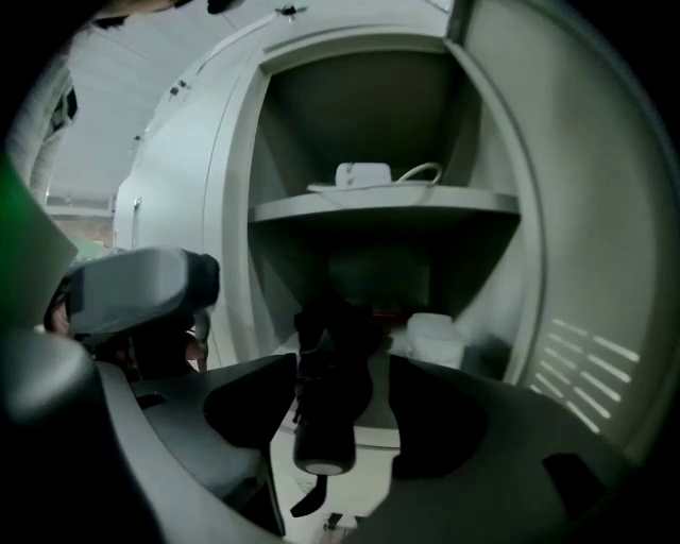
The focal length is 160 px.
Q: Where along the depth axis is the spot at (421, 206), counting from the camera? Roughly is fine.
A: 5 inches
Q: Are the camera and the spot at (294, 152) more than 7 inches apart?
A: yes
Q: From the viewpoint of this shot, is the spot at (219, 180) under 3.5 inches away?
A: no
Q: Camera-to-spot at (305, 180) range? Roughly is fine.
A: 13 inches
